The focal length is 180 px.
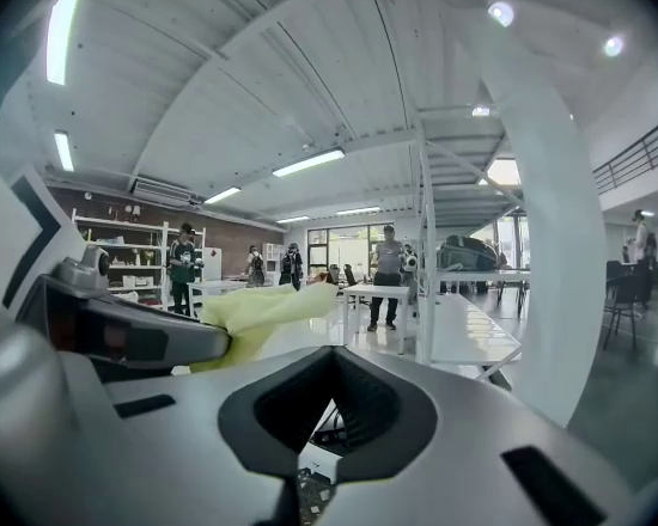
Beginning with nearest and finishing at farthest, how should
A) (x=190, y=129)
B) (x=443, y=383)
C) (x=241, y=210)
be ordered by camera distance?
(x=443, y=383)
(x=190, y=129)
(x=241, y=210)

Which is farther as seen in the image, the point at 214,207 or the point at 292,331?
the point at 214,207

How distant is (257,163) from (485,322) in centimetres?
382.9

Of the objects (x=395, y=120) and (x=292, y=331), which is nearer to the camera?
(x=395, y=120)

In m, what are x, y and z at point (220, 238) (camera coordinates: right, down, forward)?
(-3.004, -0.669, 4.560)

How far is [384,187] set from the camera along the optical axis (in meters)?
3.98

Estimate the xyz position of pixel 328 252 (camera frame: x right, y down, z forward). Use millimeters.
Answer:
(-19, -289, 5050)

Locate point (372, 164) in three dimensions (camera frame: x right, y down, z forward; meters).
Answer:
(0.807, -1.848, 3.042)

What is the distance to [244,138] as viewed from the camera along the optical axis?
218.7cm

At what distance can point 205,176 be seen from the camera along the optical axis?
306.1cm

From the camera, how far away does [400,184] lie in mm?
3812

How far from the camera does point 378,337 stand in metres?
2.48

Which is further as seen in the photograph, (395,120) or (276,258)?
(276,258)

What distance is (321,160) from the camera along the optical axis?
2.34 meters

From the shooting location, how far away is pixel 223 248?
4565mm

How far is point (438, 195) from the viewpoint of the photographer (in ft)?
2.67

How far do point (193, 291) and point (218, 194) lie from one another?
6.644 feet

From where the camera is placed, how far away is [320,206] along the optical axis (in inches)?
181.94

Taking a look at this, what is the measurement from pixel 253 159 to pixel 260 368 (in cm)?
351.8

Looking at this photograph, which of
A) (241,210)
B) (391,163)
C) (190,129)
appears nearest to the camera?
(190,129)

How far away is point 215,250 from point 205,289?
2.53 meters

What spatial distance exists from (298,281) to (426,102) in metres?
3.76

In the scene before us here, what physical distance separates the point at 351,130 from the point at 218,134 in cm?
190.1
